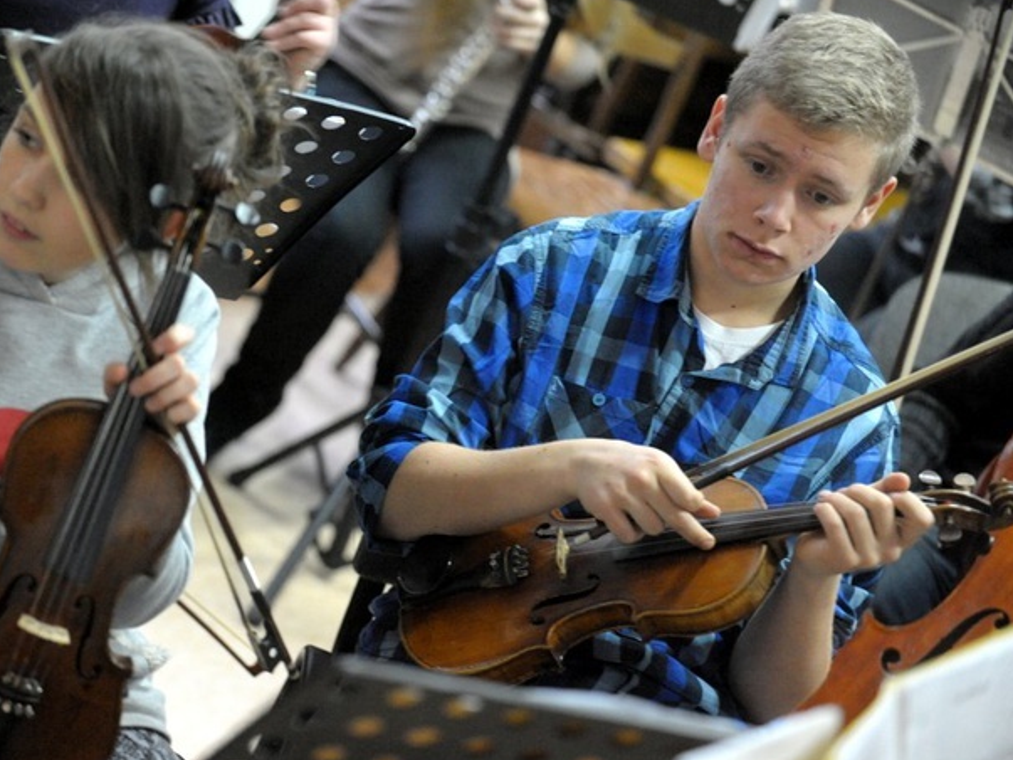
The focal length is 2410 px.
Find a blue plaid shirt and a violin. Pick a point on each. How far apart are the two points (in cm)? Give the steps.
Blue plaid shirt: pixel (630, 385), depth ≈ 242.4 cm
Violin: pixel (52, 584), depth ≈ 206.0 cm
Offset in the image plane ≈ 55.8 cm
Depth offset = 242.4 - 206.0 = 36.4 cm
Straight-line distance = sqrt(offset in the image plane^2 + depth offset^2) = sqrt(55.8^2 + 36.4^2) = 66.6 cm
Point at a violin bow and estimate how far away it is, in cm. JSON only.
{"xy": [146, 355], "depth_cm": 206.8}
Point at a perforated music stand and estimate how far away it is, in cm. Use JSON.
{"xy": [234, 227], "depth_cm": 227.7}
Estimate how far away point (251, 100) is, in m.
2.232
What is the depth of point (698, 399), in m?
2.411
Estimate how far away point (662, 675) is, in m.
2.366
